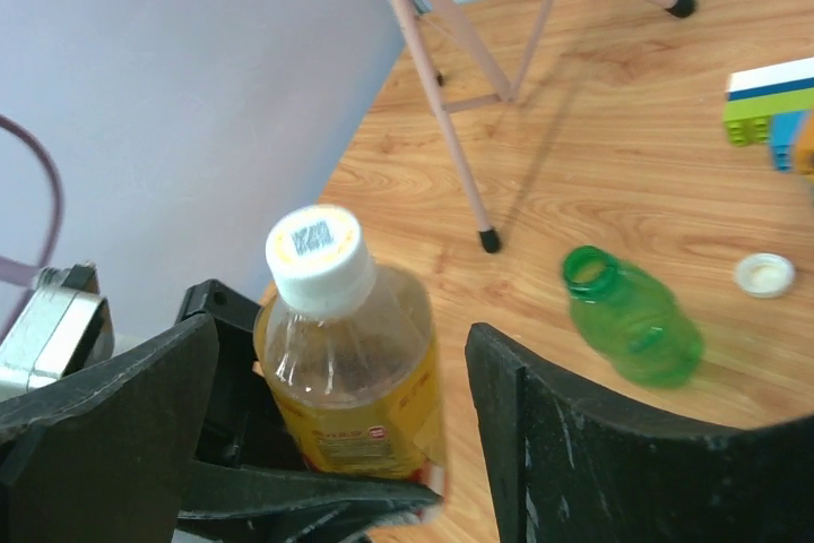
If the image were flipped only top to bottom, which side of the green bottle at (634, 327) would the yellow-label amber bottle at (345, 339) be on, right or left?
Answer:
left
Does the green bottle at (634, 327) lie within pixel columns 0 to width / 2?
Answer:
no
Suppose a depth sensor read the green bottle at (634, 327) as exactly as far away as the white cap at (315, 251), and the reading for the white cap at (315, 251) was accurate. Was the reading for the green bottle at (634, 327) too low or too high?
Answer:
too low
